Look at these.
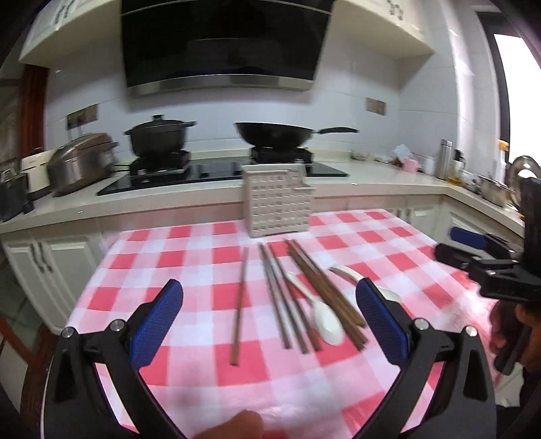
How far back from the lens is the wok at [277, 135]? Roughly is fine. 65 cm
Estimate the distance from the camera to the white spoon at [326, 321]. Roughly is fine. 23 cm
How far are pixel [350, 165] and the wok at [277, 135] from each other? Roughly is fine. 41 cm
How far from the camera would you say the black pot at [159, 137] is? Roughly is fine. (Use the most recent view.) 58 cm
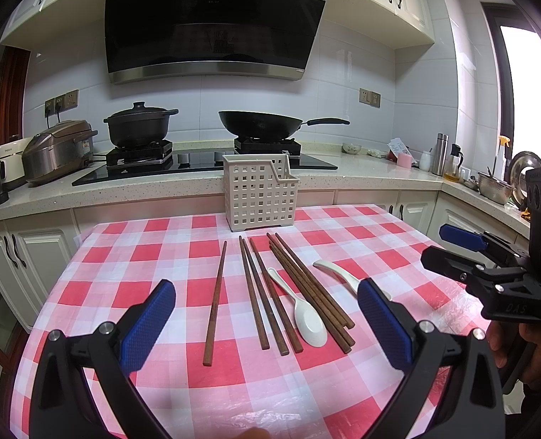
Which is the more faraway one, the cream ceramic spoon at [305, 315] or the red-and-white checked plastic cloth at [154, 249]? The red-and-white checked plastic cloth
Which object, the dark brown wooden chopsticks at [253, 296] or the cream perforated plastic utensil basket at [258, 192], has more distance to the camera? The cream perforated plastic utensil basket
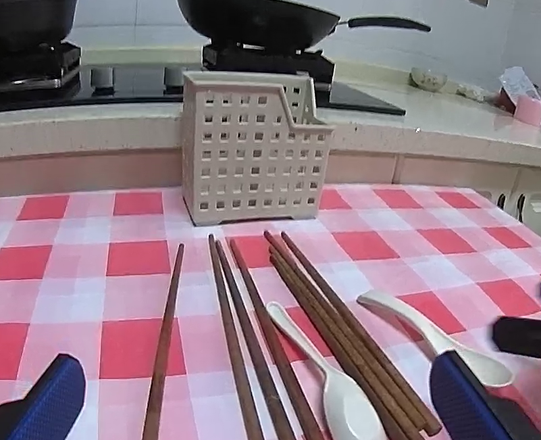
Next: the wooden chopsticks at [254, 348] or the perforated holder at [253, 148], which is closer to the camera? The wooden chopsticks
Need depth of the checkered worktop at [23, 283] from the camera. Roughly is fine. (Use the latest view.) 30 cm
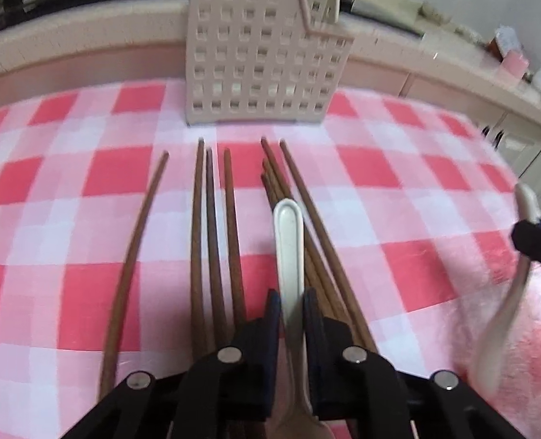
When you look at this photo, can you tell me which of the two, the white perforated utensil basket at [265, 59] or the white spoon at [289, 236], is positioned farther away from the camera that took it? The white perforated utensil basket
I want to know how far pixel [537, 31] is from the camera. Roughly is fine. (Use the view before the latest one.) 109 cm
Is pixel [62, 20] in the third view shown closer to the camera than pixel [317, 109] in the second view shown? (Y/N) Y
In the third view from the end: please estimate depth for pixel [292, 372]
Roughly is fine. 18 cm
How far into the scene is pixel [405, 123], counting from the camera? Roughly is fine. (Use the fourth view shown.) 35 cm
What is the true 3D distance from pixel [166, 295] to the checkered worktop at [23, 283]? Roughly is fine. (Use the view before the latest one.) 13 cm
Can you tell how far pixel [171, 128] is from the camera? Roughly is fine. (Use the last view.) 26 cm
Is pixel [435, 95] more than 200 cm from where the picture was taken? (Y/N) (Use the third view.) N
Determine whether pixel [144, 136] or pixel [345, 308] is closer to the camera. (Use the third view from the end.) Pixel [345, 308]
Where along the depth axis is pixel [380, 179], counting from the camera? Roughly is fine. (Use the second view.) 61 cm
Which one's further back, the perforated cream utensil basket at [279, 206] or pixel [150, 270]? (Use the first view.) The perforated cream utensil basket at [279, 206]
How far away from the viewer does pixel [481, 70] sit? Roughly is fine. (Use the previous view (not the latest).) 124 cm
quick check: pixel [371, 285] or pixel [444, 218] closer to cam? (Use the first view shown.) Pixel [371, 285]
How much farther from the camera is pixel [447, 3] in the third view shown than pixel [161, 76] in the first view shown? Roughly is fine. 43 cm
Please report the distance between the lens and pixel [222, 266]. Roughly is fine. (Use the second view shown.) 34 cm
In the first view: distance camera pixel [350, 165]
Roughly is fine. 87 cm
